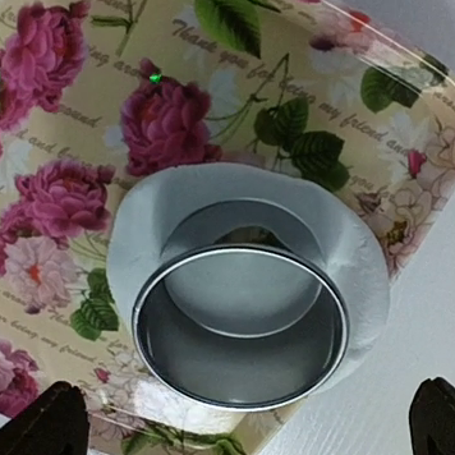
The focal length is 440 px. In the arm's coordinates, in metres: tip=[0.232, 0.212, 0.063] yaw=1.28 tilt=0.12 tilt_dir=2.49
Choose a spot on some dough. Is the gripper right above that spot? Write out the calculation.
Dough: pixel (154, 224)
Where the gripper would land: (250, 267)
Offset right in the picture ~ -0.032 m
Offset up in the picture ~ 0.017 m
Picture right, in the arm's axes = (cos(yaw), sin(yaw)) = (cos(1.28), sin(1.28)) = (0.287, 0.958)
Picture up, in the arm's axes = (-sin(yaw), cos(yaw)) = (-0.958, 0.287)
Move = offset right * picture right + offset up * picture up = -0.032 * (0.287, 0.958) + 0.017 * (-0.958, 0.287) = (-0.025, -0.026) m
New position = tip + move = (0.232, 0.212) + (-0.025, -0.026) = (0.207, 0.186) m
Distance to move = sqrt((-0.025)**2 + (-0.026)**2) = 0.036 m
Lined up (within 0.02 m)? 0.036 >= 0.02, so no
